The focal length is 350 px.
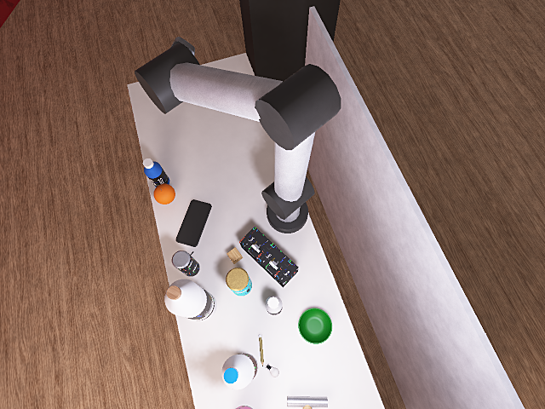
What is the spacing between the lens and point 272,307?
0.947 metres

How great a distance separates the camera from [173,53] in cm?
73.0

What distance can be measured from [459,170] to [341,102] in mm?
1286

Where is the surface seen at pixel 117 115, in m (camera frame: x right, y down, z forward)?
(-1.084, -0.624, 2.450)

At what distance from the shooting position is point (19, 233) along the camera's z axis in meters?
2.144

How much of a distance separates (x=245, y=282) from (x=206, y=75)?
0.558 metres

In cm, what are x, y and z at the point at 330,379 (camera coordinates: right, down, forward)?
(16.5, 49.6, 99.0)

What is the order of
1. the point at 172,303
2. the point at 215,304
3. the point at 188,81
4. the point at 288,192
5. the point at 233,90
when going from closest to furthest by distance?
1. the point at 233,90
2. the point at 188,81
3. the point at 172,303
4. the point at 288,192
5. the point at 215,304

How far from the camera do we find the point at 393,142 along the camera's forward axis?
2.307 m

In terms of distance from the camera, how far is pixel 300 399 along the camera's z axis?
95.3cm

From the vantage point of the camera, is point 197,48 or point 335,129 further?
point 197,48

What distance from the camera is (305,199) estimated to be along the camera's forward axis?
999 millimetres

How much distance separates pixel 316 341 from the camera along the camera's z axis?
3.320 feet

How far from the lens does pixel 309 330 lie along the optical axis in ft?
3.403

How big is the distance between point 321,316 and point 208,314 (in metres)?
0.334

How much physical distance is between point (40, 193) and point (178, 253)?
174.8 cm

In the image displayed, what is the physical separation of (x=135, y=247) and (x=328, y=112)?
178.8 cm

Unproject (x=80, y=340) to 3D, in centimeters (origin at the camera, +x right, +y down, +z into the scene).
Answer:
(-104.5, 73.9, 190.2)

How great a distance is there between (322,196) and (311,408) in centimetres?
131.3

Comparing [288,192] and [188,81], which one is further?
[288,192]

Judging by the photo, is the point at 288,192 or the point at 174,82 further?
the point at 288,192

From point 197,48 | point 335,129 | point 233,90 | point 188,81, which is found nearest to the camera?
point 233,90

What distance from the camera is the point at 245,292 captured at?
3.413 ft
